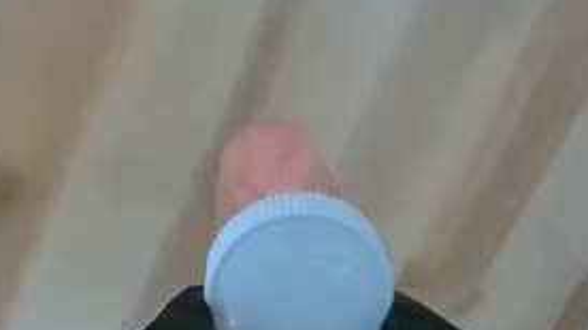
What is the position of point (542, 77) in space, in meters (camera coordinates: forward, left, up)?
(0.263, -0.090, 0.032)

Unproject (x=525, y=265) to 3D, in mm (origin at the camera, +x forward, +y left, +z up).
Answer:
(282, -91, -40)

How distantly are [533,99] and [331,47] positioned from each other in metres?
0.08

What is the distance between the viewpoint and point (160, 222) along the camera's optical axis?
0.817ft

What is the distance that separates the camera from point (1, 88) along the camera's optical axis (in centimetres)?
22.6

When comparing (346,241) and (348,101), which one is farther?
(348,101)

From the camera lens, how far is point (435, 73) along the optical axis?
255mm

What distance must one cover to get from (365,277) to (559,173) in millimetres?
203

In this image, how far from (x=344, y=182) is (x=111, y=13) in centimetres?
10.2

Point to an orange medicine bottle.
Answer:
[267,165]

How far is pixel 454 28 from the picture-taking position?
0.25m

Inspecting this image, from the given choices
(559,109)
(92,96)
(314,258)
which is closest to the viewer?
(314,258)

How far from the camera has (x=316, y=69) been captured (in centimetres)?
24.6

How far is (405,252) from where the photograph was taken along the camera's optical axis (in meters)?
0.27

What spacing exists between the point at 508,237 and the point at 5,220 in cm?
19.1

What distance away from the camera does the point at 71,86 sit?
23.0 centimetres

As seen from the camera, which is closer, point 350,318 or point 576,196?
point 350,318

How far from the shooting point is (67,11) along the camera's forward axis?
0.22 m
